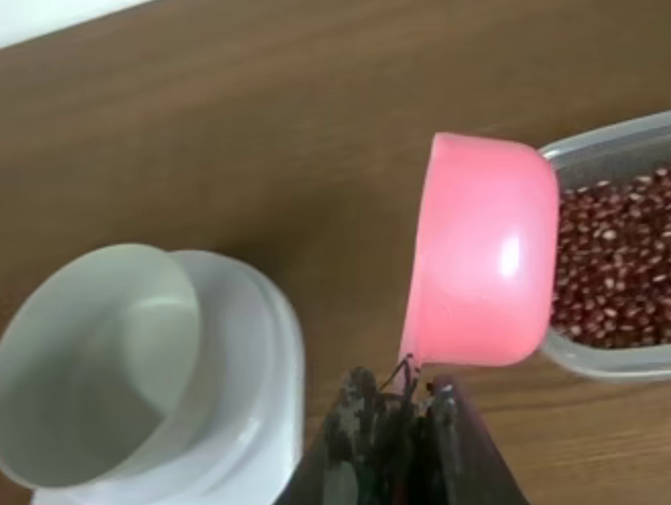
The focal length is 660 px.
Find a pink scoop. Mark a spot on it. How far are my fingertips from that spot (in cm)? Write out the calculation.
Where the fingertips would meet: at (413, 406), depth ≈ 9.5 cm
Pink scoop: at (486, 229), depth ≈ 10.0 cm
Ahead = object depth - fingertip depth = 10.0 - 9.5 = 0.5 cm
Right of the fingertips ≈ 1.1 cm
Down from the fingertips ≈ -2.5 cm
Distance = sqrt(ahead^2 + right^2 + down^2) = sqrt(0.5^2 + 1.1^2 + (-2.5)^2) = 2.8 cm
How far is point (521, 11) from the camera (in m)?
0.481
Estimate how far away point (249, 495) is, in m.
0.326
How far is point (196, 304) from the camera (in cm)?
32.3
